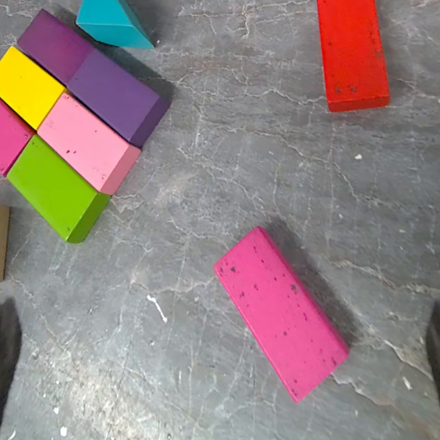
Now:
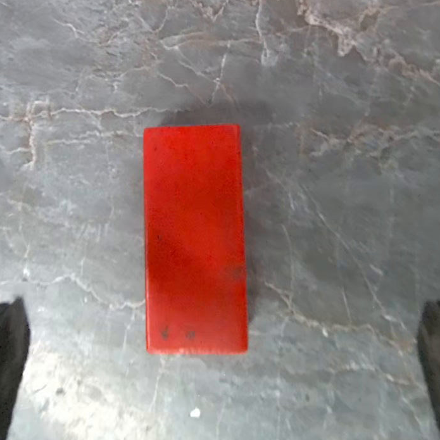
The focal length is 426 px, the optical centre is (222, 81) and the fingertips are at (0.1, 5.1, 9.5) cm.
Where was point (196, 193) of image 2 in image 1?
[348, 18]
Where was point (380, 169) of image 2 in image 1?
out of view
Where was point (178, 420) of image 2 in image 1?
[347, 162]
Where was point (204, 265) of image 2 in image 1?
[357, 53]
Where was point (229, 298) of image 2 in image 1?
[375, 69]
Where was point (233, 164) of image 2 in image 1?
[370, 2]
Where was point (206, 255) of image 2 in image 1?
[359, 49]
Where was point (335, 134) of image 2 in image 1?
out of view
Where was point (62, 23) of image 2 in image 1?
out of view
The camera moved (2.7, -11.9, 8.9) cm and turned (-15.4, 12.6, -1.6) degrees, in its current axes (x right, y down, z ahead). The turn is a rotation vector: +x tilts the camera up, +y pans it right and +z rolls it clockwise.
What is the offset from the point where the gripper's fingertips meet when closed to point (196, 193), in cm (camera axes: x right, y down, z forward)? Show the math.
Match in image 1: (348, 18)
Lens distortion: small
Without the rotation = (348, 18) rotated by (15.4, -12.6, 1.6) degrees = (260, -99)
Shift in y = -99 - 193 = -292 px
Pixels from centre = -99 - 81 = -180 px
Depth = (focal length * move down - pixels from centre * move ahead) / shift = (426 * (-11.9) - (-180) * 8.9) / (-292) = (-5069.4 - (-1602)) / (-292) = -3467.4 / (-292) = 11.9 cm
Right of the camera ~ -0.7 cm
Down from the camera ~ 2.9 cm
From the fingertips = (right, down, depth) - fingertips = (-0.7, 2.9, 11.9) - (0.1, 5.1, 9.5) = (-0.8, -2.2, 2.4) cm
Would the fingertips close on that exact spot? no
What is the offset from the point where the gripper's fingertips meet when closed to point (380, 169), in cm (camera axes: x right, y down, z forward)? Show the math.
Match in image 1: out of view, so can't triangulate
Depth ~ 13.5 cm
Right of the camera ~ 5.0 cm
Down from the camera ~ 2.6 cm
From the fingertips = (right, down, depth) - fingertips = (5.0, 2.6, 13.5) - (0.1, 5.1, 9.5) = (4.9, -2.5, 4.0) cm
Would the fingertips close on that exact spot? no
